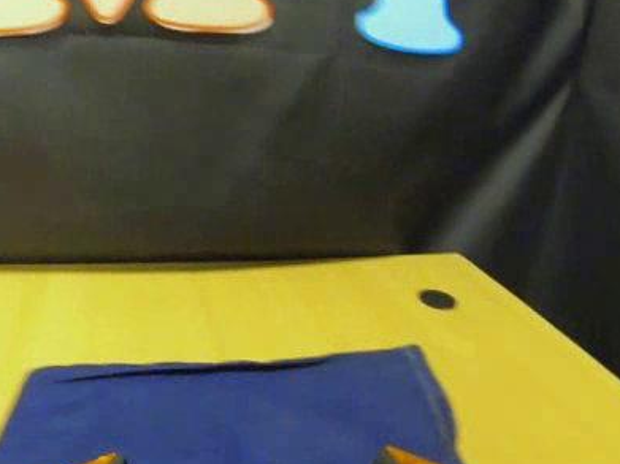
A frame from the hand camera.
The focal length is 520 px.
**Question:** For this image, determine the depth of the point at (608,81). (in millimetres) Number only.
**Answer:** 672

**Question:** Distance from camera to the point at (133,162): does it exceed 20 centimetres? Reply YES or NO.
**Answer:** YES

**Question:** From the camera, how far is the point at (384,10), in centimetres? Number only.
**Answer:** 54.0

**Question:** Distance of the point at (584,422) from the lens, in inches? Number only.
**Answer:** 16.9

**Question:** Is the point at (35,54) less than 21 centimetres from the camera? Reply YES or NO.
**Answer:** NO

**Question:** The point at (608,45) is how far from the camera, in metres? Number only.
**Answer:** 0.653

